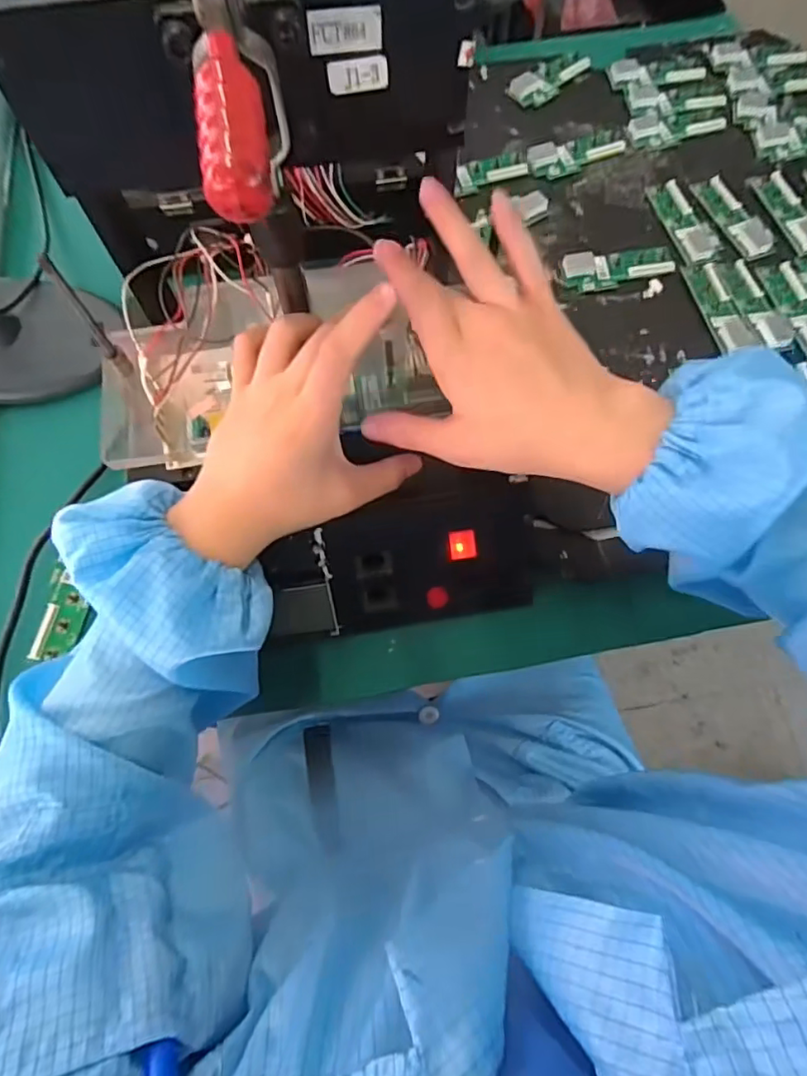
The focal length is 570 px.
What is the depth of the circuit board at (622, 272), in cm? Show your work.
Edge pixels: (556, 276), (676, 265)
True size ≈ 10.7 cm
Size in the image = √((676 − 556)² + (276 − 265)²) = 121 px
Distance = focal length × true size ÷ size in the image = 570 × 10.7 ÷ 121 = 50.4 cm
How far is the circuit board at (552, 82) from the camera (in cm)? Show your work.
Edge pixels: (512, 101), (588, 57)
True size ≈ 9.2 cm
Size in the image = √((588 − 512)² + (101 − 57)²) = 88 px
Distance = focal length × true size ÷ size in the image = 570 × 9.2 ÷ 88 = 59.6 cm
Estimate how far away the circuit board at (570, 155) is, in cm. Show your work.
Edge pixels: (527, 167), (626, 144)
True size ≈ 10.0 cm
Size in the image = √((626 − 527)² + (167 − 144)²) = 102 px
Distance = focal length × true size ÷ size in the image = 570 × 10.0 ÷ 102 = 55.9 cm
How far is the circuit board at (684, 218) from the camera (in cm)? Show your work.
Edge pixels: (665, 182), (710, 262)
True size ≈ 8.5 cm
Size in the image = √((710 − 665)² + (262 − 182)²) = 92 px
Distance = focal length × true size ÷ size in the image = 570 × 8.5 ÷ 92 = 52.7 cm
